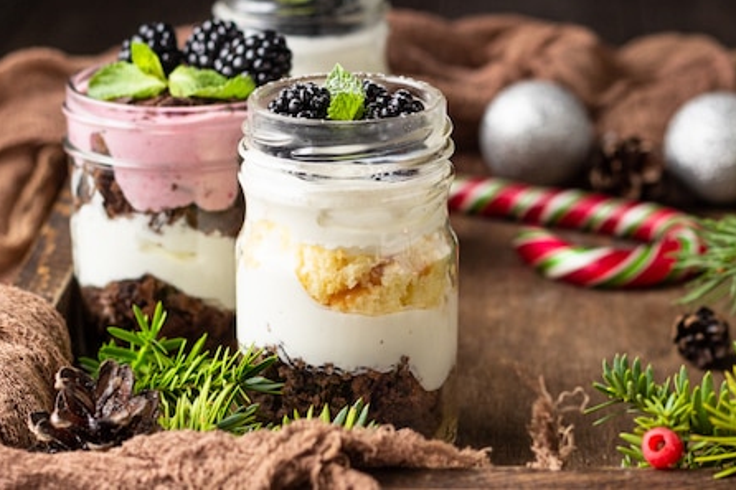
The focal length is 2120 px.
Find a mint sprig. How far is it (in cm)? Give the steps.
Position in the image: (157, 81)
Endpoints: (91, 76), (254, 86)
Size in the image = sqrt((254 - 91)^2 + (86 - 76)^2) = 163 px
Actual size ≈ 5.2 cm
Depth = focal length * actual size / size in the image = 2120 * 5.2 / 163 = 67.6 cm
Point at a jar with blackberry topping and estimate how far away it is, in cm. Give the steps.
Position in the image: (352, 248)
Endpoints: (335, 70), (375, 419)
Size in the image = sqrt((375 - 335)^2 + (419 - 70)^2) = 351 px
Actual size ≈ 10.0 cm
Depth = focal length * actual size / size in the image = 2120 * 10.0 / 351 = 60.4 cm
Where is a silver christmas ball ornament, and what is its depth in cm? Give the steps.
Position in the image: (537, 134)
Endpoints: (479, 127), (594, 139)
Size in the image = sqrt((594 - 479)^2 + (139 - 127)^2) = 116 px
Actual size ≈ 4.8 cm
Depth = focal length * actual size / size in the image = 2120 * 4.8 / 116 = 87.7 cm
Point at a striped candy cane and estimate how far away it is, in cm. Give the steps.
Position in the image: (591, 220)
Endpoints: (449, 197), (700, 249)
Size in the image = sqrt((700 - 449)^2 + (249 - 197)^2) = 256 px
Actual size ≈ 10.1 cm
Depth = focal length * actual size / size in the image = 2120 * 10.1 / 256 = 83.6 cm
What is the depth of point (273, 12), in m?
0.767
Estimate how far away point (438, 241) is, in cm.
61.5
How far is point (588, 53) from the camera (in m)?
0.949
